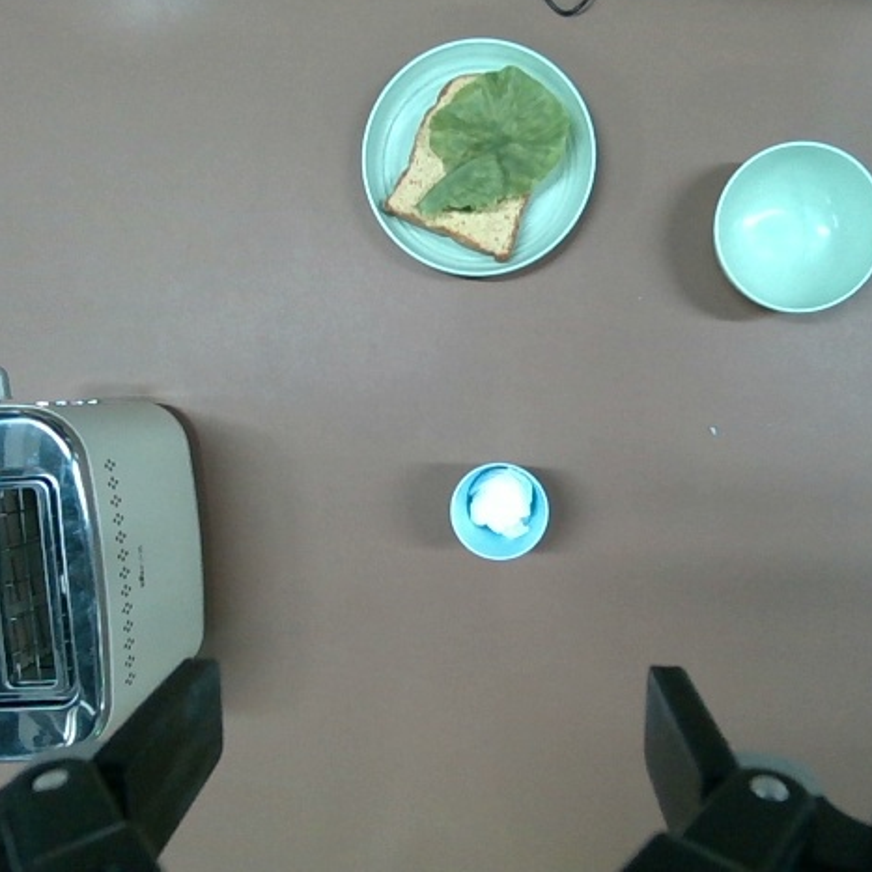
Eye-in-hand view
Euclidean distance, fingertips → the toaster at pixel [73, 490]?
42.9 centimetres
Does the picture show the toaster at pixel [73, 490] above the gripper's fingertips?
yes
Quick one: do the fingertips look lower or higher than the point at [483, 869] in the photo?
higher
